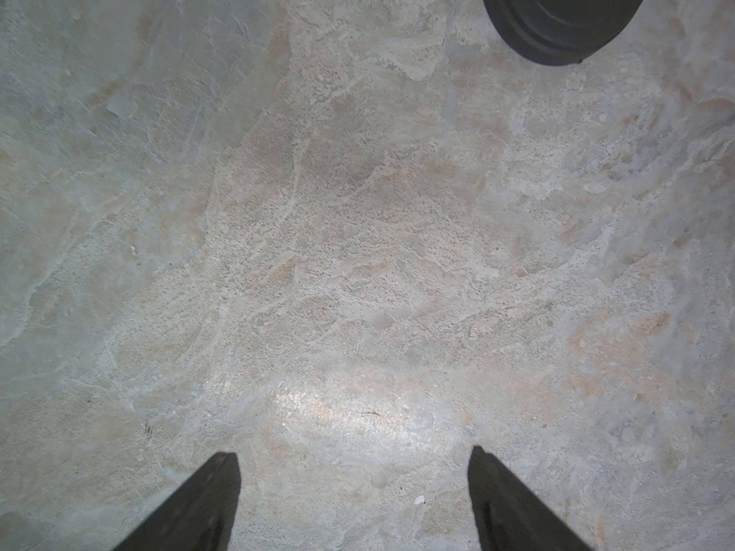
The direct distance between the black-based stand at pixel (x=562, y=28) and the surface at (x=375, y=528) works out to 34.7 centimetres.
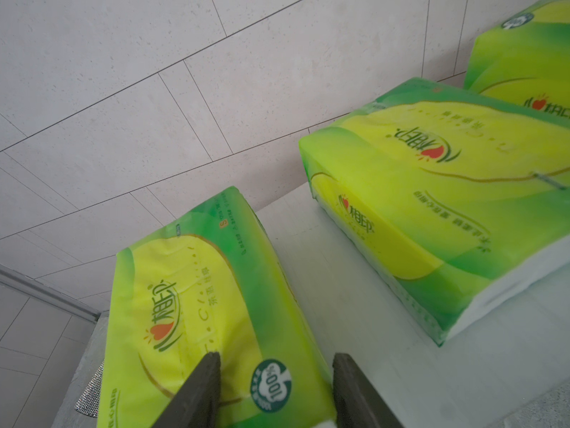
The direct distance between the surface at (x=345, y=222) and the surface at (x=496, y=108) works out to 9.7 centimetres.
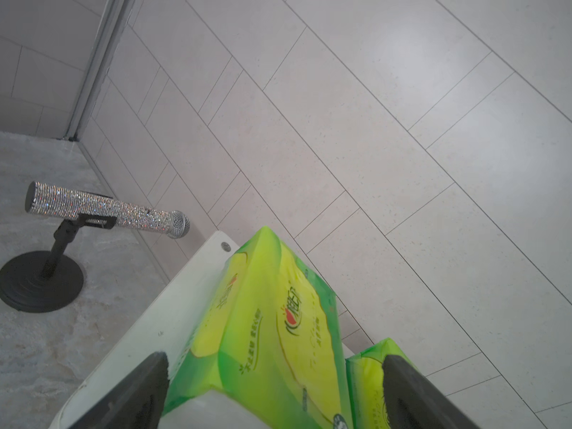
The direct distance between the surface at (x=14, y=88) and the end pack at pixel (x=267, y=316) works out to 83.4 centimetres.
